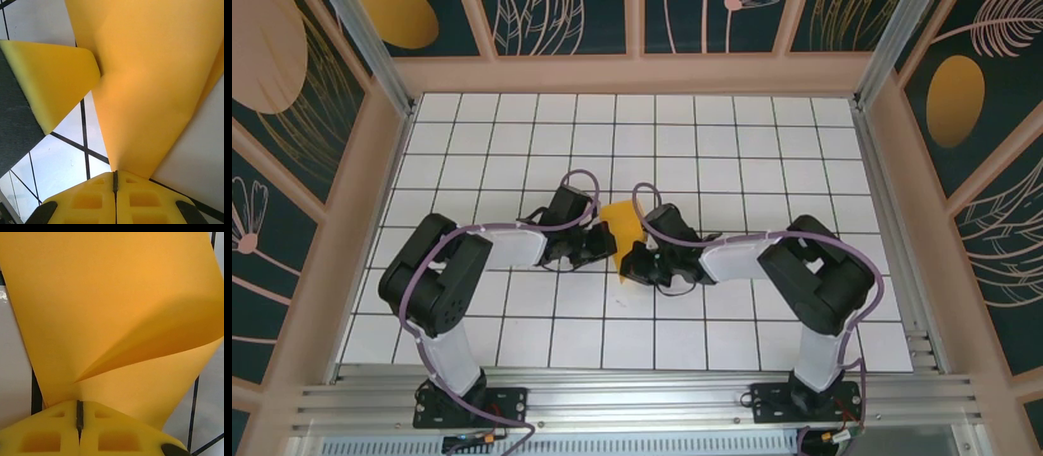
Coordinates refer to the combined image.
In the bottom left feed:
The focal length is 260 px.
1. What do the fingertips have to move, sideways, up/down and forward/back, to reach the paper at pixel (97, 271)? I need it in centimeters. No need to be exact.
Right by 1cm, then up by 5cm, then forward by 2cm.
